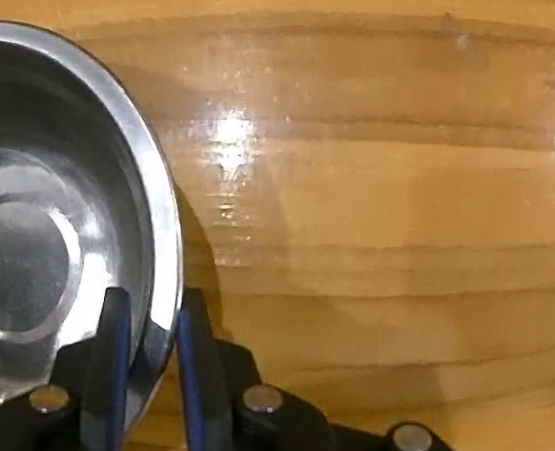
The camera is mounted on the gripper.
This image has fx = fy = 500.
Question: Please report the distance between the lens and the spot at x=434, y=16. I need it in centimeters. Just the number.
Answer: 18.1

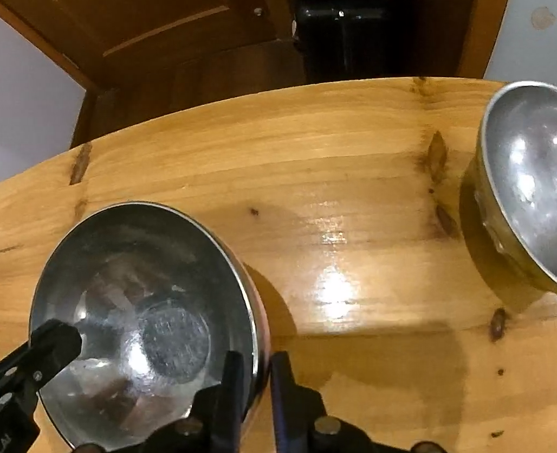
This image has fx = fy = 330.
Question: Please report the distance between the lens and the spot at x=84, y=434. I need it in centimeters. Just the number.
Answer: 11.3

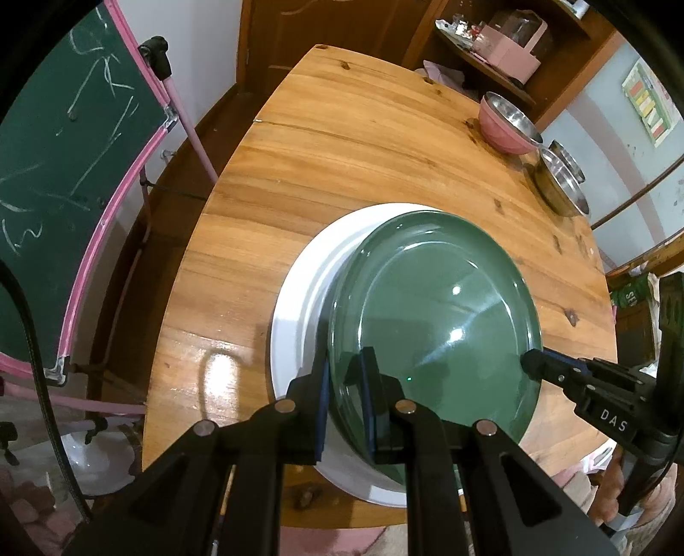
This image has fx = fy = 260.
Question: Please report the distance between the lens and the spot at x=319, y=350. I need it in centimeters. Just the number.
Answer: 11.9

